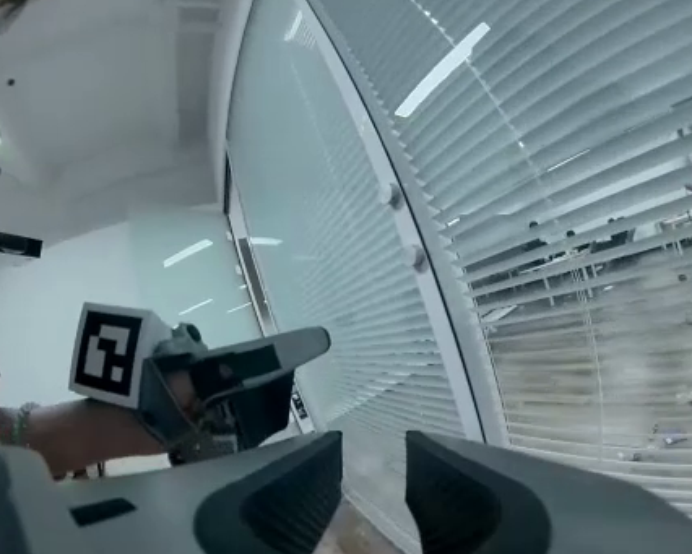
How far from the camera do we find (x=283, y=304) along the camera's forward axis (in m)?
1.102

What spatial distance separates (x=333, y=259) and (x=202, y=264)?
205.0cm

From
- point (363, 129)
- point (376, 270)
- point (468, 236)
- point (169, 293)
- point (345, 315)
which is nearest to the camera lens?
point (468, 236)

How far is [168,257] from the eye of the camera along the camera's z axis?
2087mm

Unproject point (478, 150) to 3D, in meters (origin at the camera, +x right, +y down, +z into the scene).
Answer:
(0.155, -0.159, 0.263)

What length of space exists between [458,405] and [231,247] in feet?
8.026

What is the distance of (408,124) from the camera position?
346mm

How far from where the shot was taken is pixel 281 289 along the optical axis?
42.11 inches

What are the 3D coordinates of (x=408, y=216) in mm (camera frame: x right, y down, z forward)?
(86, -86, 337)

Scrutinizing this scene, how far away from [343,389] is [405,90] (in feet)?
2.586

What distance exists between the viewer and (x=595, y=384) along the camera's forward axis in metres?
0.171

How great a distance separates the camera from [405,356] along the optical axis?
45.2 cm

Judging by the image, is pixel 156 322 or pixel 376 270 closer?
pixel 156 322

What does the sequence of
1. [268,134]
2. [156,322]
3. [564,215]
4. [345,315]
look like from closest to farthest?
[156,322], [564,215], [345,315], [268,134]

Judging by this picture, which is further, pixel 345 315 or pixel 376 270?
pixel 345 315

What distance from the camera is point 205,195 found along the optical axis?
7.838 ft

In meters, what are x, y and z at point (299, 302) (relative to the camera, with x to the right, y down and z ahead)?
(-0.173, 0.094, 0.908)

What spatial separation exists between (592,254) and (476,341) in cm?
18.6

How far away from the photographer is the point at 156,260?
2.040 metres

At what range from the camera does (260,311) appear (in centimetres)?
225.0

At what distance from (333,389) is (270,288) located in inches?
24.80

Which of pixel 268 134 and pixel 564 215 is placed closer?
pixel 564 215

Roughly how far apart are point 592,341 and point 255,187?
4.039ft
